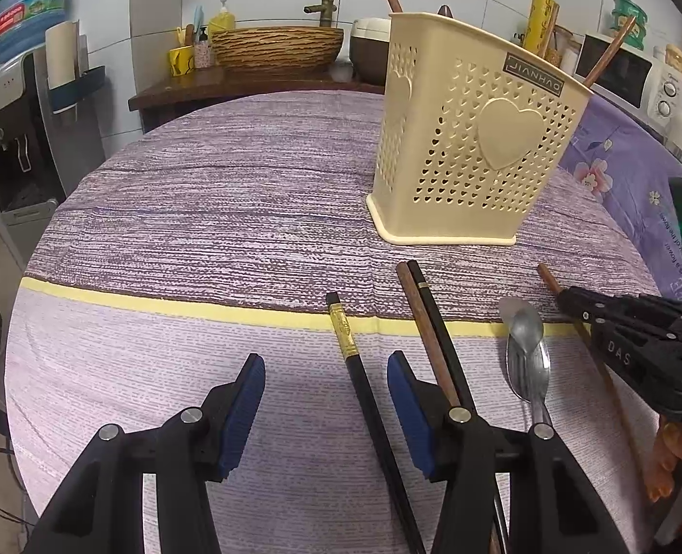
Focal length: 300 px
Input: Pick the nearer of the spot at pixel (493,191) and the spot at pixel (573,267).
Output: the spot at pixel (493,191)
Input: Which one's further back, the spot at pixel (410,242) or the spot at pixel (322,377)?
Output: the spot at pixel (410,242)
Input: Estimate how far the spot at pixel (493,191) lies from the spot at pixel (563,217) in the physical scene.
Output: 8.1 in
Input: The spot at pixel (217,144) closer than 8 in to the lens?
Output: nope
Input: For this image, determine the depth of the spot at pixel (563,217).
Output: 11.7 in
